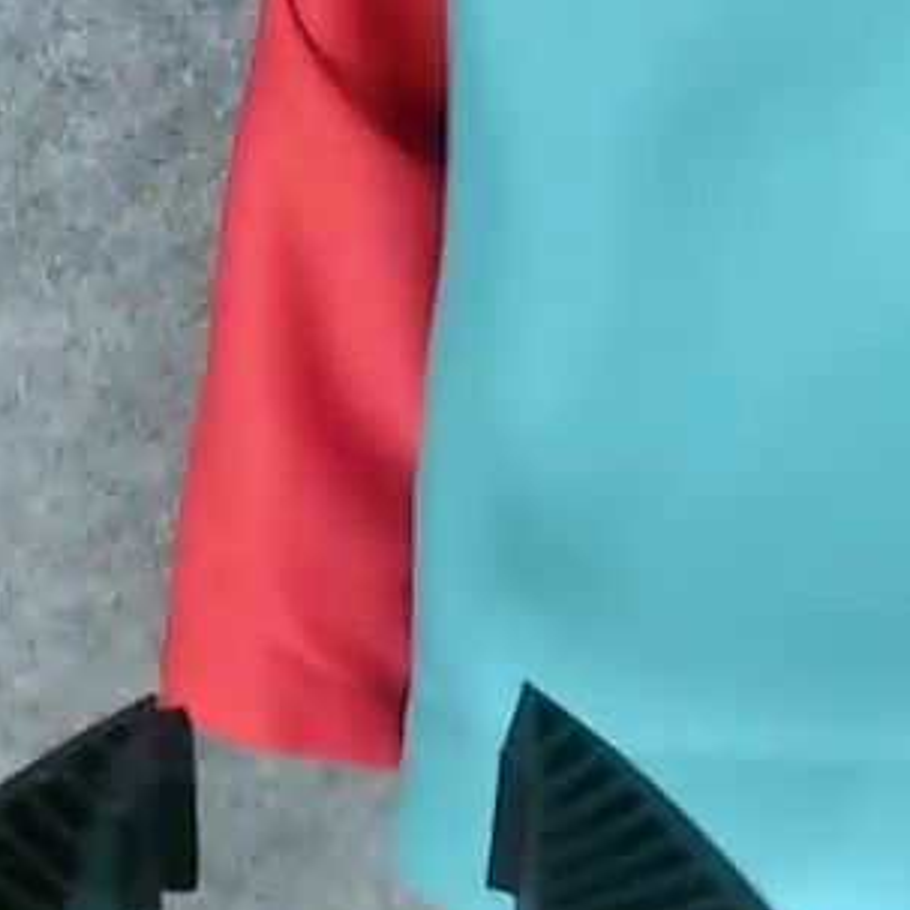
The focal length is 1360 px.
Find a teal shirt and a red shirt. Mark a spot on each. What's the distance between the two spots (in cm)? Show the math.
Teal shirt: pixel (845, 388), depth ≈ 18.9 cm
Red shirt: pixel (304, 331), depth ≈ 17.7 cm
Difference in the image plane ≈ 7.5 cm
Depth difference = 18.9 − 17.7 = 1.2 cm
Total distance = √(difference in the image plane² + depth difference²) = √(7.5² + 1.2²) = 7.6 cm
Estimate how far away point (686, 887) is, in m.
0.102
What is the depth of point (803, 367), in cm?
18.7
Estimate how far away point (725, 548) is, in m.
0.199
